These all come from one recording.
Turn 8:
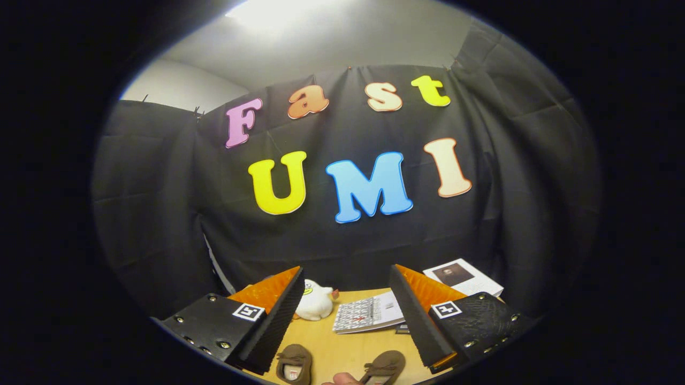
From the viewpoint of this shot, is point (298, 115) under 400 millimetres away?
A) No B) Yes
A
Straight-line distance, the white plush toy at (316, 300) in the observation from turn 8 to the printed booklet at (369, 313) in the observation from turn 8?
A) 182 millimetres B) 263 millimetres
A
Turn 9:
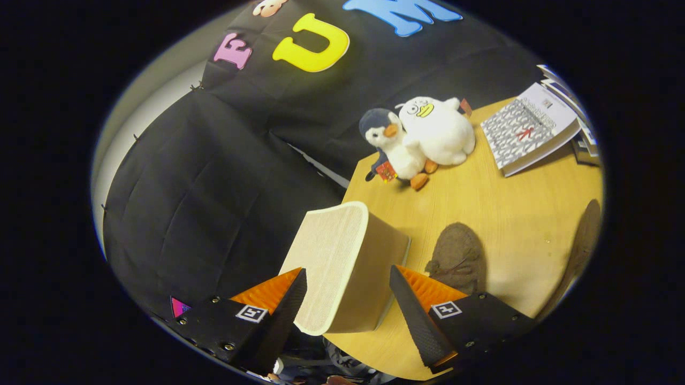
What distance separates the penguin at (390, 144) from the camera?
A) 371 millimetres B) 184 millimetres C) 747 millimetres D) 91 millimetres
A
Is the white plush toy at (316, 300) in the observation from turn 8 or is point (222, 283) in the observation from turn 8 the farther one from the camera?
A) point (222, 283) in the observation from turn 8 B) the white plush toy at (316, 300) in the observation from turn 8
A
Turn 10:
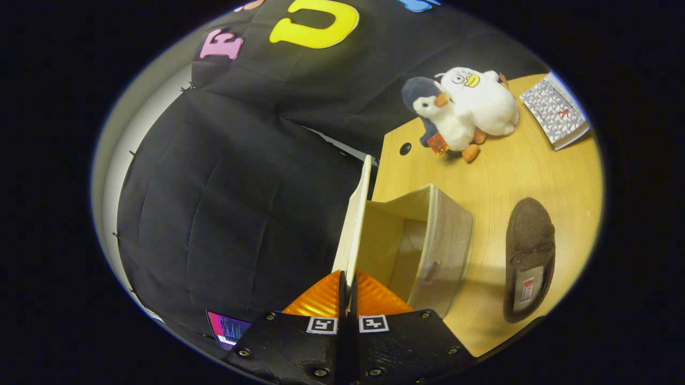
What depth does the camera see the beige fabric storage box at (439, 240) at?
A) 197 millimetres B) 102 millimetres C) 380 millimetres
A
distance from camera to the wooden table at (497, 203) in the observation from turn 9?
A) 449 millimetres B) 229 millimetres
B
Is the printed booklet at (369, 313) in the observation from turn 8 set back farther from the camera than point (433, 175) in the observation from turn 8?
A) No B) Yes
A
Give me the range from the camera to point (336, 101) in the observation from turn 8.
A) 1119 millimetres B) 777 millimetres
B
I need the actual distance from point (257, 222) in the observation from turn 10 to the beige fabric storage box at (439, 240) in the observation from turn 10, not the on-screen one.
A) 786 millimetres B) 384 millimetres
A
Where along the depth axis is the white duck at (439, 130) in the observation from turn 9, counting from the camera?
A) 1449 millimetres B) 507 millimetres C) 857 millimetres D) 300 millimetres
D
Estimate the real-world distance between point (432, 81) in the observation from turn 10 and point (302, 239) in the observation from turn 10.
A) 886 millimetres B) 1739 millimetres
A
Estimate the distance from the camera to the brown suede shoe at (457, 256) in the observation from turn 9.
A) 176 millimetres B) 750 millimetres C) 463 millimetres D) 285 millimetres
A
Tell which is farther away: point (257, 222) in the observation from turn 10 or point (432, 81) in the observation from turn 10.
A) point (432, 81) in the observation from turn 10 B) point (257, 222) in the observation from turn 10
B
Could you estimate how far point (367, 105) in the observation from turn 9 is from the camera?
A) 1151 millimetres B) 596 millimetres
B
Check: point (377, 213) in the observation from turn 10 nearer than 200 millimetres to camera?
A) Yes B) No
B
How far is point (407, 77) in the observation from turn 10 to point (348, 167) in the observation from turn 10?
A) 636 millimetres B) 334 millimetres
A
